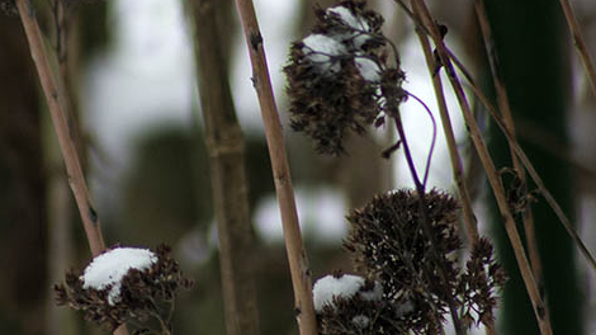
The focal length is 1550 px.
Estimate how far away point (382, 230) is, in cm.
63.1
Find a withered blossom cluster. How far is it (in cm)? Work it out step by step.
Location: (343, 76)
Edge pixels: (326, 152), (359, 0)
Apparent span = sqrt((359 - 326)^2 + (152 - 0)^2) = 156 px
Actual span ≈ 6.4 cm
Depth = focal length * actual span / apparent span = 1550 * 6.4 / 156 = 63.6 cm
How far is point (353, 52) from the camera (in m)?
0.632
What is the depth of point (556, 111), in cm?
82.9
